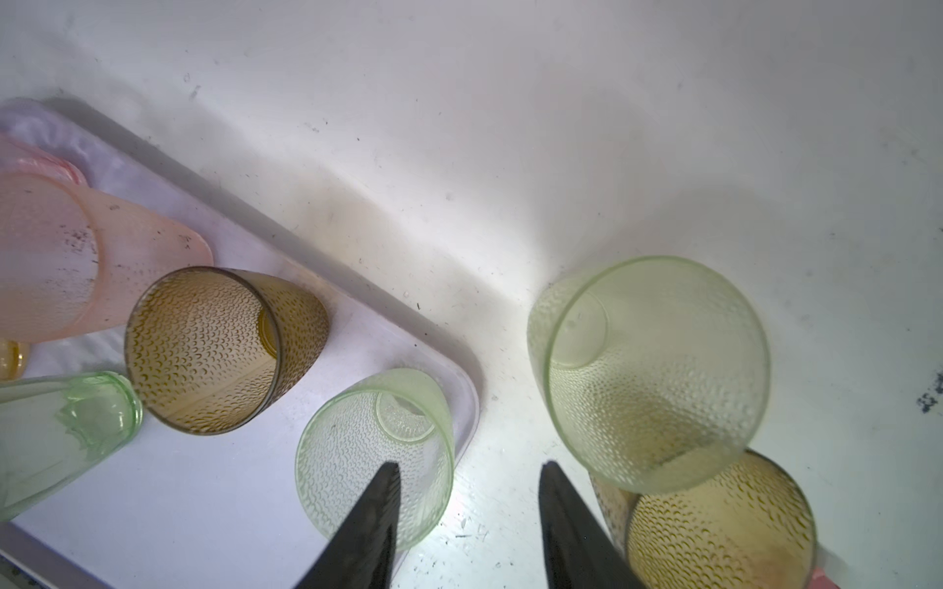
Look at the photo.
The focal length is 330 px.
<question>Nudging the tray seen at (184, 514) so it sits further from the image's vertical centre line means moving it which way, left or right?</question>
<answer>left</answer>
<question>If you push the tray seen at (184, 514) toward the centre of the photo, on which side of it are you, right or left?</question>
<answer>left</answer>
